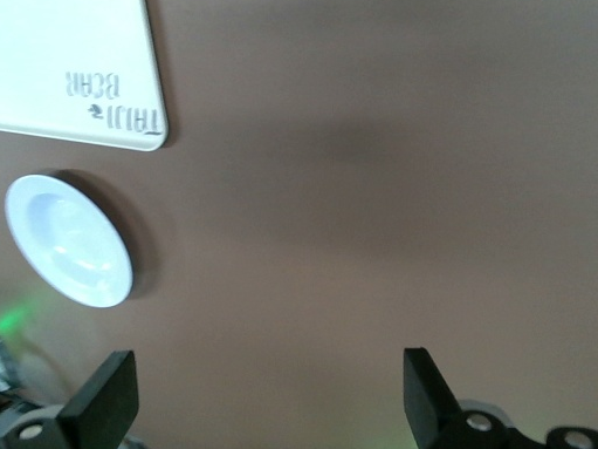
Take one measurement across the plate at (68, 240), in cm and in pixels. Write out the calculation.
Physical size: about 21.9 cm
Opposite edges: (12, 184), (125, 297)
Size in pixels = sqrt((125 - 12)^2 + (297 - 184)^2) = 160 px
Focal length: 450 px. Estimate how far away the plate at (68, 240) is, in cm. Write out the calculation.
Distance from the camera = focal length * physical size / size in pixels = 450 * 21.9 / 160 = 61.6 cm
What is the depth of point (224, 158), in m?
0.498
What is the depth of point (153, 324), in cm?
70.2
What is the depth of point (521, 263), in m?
0.416
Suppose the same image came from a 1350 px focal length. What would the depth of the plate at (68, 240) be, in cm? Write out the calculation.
Distance from the camera = focal length * physical size / size in pixels = 1350 * 21.9 / 160 = 184.8 cm
